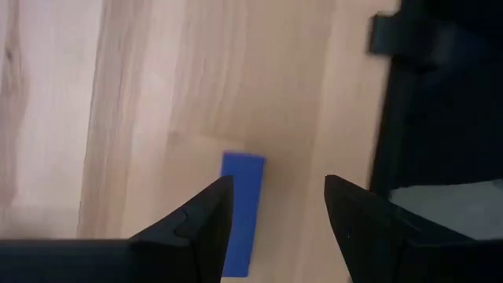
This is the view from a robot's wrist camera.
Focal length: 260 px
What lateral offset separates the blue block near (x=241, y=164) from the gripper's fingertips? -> Left by 1.7 centimeters.
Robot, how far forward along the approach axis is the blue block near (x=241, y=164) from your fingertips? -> Approximately 3.3 centimeters.
